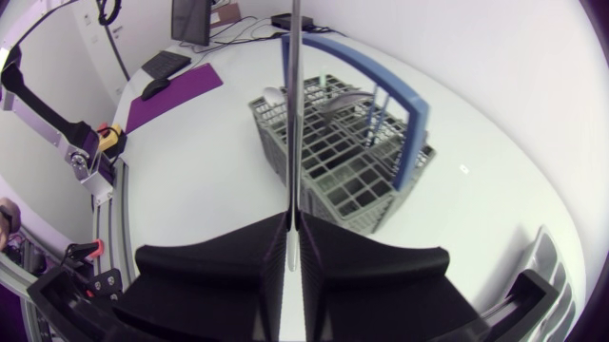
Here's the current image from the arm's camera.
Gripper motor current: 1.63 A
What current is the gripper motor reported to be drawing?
1.63 A
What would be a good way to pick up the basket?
Lift it by its handle.
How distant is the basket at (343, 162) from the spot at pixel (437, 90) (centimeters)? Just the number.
50.8
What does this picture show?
A robot gripper holds a long, thin utensil above a white table, with a grey cutlery basket with a blue handle, a purple mat and computer gear beyond it.
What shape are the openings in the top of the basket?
They are roughly rectangular, laid out in a grid.
